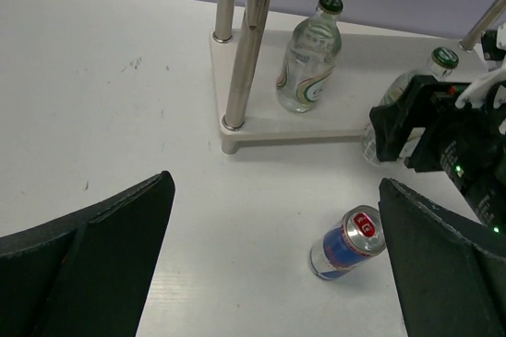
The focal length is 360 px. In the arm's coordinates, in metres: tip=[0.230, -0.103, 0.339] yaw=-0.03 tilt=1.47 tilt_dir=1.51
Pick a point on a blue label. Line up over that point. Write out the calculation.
Blue label: pixel (341, 255)
Where the gripper would land: (212, 308)
Gap right in the picture ~ 0.121 m
Gap up in the picture ~ 0.044 m
Picture right, in the arm's axes = (cos(yaw), sin(yaw)) = (cos(-0.03), sin(-0.03)) = (1.000, -0.030)
Picture up, in the arm's axes = (-sin(yaw), cos(yaw)) = (0.030, 1.000)
Move = gap right * picture right + gap up * picture up = 0.121 * (1.000, -0.030) + 0.044 * (0.030, 1.000) = (0.122, 0.040) m
New position = tip + move = (0.230, -0.103) + (0.122, 0.040) = (0.352, -0.063) m
Length of the move = sqrt(0.122**2 + 0.040**2) = 0.128 m
Lined up to begin with (within 0.02 m)? 0.128 >= 0.02, so no
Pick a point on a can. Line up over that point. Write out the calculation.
Can: pixel (355, 240)
Where the gripper would land: (212, 308)
Gap right in the picture ~ 0.125 m
Gap up in the picture ~ 0.050 m
Picture right, in the arm's axes = (cos(yaw), sin(yaw)) = (cos(-0.03), sin(-0.03)) = (1.000, -0.030)
Picture up, in the arm's axes = (-sin(yaw), cos(yaw)) = (0.030, 1.000)
Move = gap right * picture right + gap up * picture up = 0.125 * (1.000, -0.030) + 0.050 * (0.030, 1.000) = (0.127, 0.046) m
New position = tip + move = (0.230, -0.103) + (0.127, 0.046) = (0.357, -0.057) m
Length of the move = sqrt(0.127**2 + 0.046**2) = 0.135 m
Lined up to begin with (within 0.02 m)? 0.135 >= 0.02, so no
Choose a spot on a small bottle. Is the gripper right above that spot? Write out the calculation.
Small bottle: pixel (314, 46)
Where the gripper would land: (212, 308)
Gap right in the picture ~ 0.069 m
Gap up in the picture ~ 0.255 m
Picture right, in the arm's axes = (cos(yaw), sin(yaw)) = (cos(-0.03), sin(-0.03)) = (1.000, -0.030)
Picture up, in the arm's axes = (-sin(yaw), cos(yaw)) = (0.030, 1.000)
Move = gap right * picture right + gap up * picture up = 0.069 * (1.000, -0.030) + 0.255 * (0.030, 1.000) = (0.077, 0.253) m
New position = tip + move = (0.230, -0.103) + (0.077, 0.253) = (0.307, 0.150) m
Length of the move = sqrt(0.077**2 + 0.253**2) = 0.264 m
Lined up (within 0.02 m)? 0.264 >= 0.02, so no
